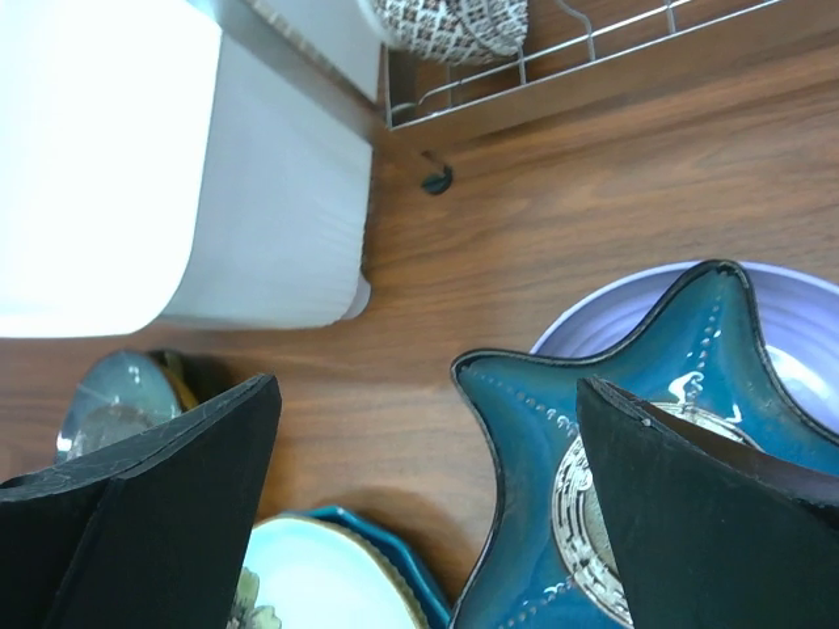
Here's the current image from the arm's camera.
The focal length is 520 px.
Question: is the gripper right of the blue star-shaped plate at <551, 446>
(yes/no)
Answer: no

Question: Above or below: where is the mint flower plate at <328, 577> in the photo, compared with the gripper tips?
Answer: In the photo, the mint flower plate at <328, 577> is below the gripper tips.

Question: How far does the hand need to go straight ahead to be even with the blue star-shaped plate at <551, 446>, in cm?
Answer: Approximately 3.8 cm.

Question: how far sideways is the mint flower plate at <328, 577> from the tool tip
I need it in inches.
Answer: 2.4 in left to line up with the mint flower plate at <328, 577>.

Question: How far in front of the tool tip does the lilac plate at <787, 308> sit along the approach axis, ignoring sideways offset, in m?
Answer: 0.071 m in the pointing direction.

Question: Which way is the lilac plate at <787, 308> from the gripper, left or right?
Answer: Should be right.

